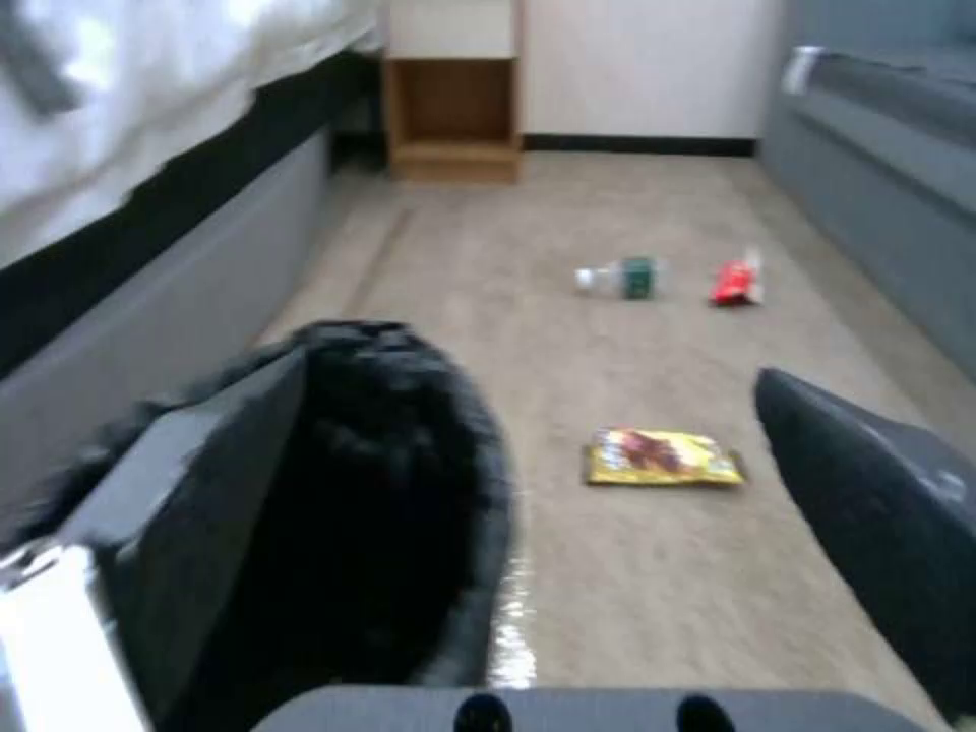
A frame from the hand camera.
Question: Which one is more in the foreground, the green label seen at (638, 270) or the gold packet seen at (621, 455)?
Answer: The gold packet

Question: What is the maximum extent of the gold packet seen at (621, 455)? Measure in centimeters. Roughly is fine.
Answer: 21 cm

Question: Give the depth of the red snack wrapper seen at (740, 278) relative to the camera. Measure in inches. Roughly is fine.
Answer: 39 in

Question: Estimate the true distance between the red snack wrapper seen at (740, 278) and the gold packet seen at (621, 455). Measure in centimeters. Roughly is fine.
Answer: 49 cm

